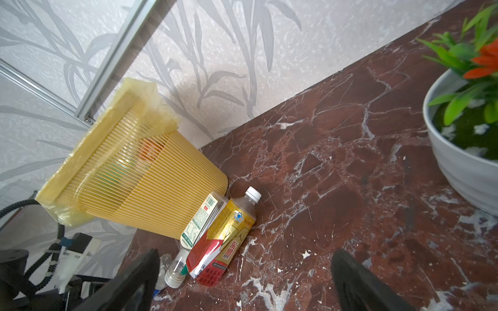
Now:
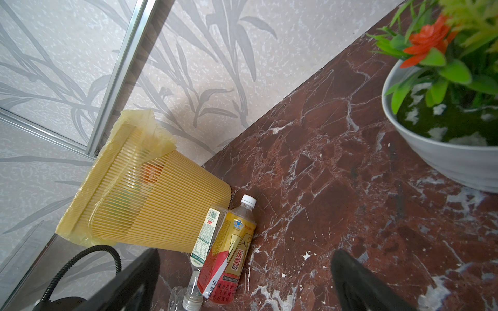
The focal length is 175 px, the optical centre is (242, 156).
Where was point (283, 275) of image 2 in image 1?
[279, 270]
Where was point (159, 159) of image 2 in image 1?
[160, 137]
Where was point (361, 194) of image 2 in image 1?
[370, 202]
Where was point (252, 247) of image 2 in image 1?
[247, 239]
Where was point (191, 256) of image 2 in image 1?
[181, 236]
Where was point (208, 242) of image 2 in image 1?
[199, 227]
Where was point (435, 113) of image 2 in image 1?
[476, 132]
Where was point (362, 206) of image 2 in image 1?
[370, 213]
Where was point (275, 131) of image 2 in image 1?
[282, 126]
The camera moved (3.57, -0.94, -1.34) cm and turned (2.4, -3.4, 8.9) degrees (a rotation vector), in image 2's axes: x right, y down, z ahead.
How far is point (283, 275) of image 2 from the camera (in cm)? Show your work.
Same point in image 1: (279, 270)
Lens distortion: small, but non-square pixels can throw off triangulation
Depth by eye ≈ 28.1 cm
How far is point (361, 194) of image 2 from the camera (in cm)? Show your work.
Same point in image 1: (370, 202)
Lens distortion: small
Corrected for the turn = (370, 202) rotated by (-2.4, 3.4, -8.9) degrees = (395, 190)
Disparity in x = 395 - 361 = 34 px
Pixels from centre = 395 - 242 = 153 px
Depth = (focal length · move right - pixels from centre · move ahead) / disparity = (175 · 3.57 - 153 · (-1.34)) / 34 = (624.75 - (-205.02)) / 34 = 829.77 / 34 = 24.4 cm
